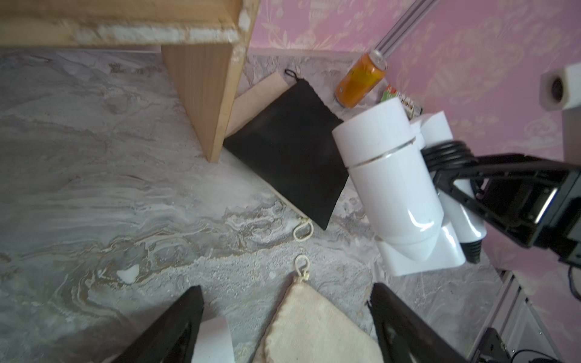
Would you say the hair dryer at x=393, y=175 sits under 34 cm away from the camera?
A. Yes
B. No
A
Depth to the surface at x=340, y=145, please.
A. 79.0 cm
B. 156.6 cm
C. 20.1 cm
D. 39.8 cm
C
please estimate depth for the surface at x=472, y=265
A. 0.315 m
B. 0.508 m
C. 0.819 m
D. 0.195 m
B
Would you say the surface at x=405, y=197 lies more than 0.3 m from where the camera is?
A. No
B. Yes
A
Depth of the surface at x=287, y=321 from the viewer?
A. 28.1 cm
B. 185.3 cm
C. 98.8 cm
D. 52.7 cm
A
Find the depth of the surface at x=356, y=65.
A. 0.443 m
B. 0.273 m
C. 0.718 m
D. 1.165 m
A
